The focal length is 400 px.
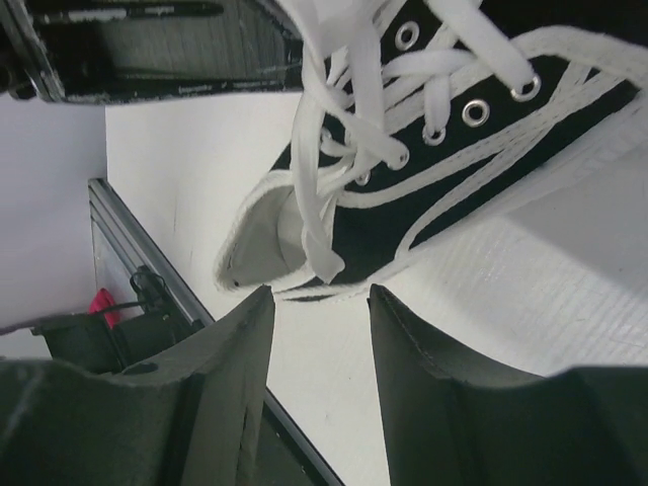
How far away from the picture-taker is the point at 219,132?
331 millimetres

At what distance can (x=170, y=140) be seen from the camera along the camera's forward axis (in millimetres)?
400

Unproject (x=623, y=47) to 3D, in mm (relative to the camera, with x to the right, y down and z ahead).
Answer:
(81, -54, 106)

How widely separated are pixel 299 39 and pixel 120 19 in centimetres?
5.0

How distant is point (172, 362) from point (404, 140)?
10.6 cm

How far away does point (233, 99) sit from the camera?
12.07 inches

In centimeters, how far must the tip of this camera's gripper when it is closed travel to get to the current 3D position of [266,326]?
2.7

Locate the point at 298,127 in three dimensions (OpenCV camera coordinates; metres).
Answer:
(-0.009, -0.039, 0.126)

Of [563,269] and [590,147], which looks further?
[563,269]

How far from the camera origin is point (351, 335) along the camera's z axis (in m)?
0.269

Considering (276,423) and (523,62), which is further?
(276,423)

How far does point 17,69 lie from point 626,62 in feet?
0.561

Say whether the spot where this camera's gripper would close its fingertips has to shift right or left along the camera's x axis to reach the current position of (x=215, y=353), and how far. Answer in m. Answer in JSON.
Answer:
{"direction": "left", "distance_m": 0.022}

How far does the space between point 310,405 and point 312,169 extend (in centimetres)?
24.7

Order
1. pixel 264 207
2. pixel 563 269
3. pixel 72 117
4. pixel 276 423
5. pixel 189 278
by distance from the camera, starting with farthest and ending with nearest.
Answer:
pixel 72 117 → pixel 189 278 → pixel 276 423 → pixel 264 207 → pixel 563 269

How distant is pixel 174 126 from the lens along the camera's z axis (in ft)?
1.273

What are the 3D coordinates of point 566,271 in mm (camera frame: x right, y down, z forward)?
(101, 10, 165)

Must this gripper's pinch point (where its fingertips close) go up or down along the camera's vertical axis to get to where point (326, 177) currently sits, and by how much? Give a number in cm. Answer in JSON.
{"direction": "up", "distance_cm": 4.5}

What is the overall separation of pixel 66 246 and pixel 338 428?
616mm

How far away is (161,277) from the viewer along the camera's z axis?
1.617ft

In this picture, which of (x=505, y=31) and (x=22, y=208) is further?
(x=22, y=208)

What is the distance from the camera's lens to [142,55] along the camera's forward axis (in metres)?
0.116

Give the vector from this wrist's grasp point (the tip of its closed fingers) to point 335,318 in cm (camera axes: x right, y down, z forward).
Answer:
(0.9, 3.2, 12.8)

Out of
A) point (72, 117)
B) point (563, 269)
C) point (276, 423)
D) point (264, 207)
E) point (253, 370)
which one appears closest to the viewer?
point (253, 370)

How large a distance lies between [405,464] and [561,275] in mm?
119

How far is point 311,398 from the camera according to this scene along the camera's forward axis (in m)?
0.321

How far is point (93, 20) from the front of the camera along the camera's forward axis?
0.358 ft
